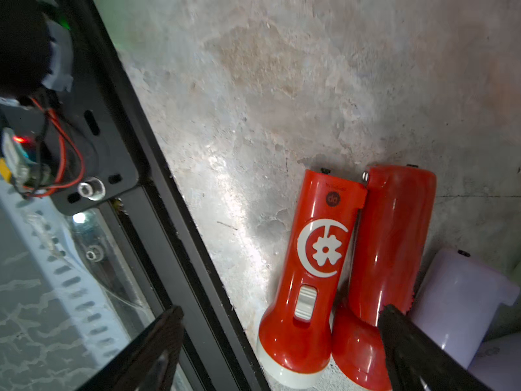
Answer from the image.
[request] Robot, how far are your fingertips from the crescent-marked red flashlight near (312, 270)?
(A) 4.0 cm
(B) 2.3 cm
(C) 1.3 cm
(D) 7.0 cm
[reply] A
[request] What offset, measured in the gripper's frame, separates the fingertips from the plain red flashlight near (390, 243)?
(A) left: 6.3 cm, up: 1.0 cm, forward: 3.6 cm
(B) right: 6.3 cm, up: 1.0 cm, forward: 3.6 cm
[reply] B
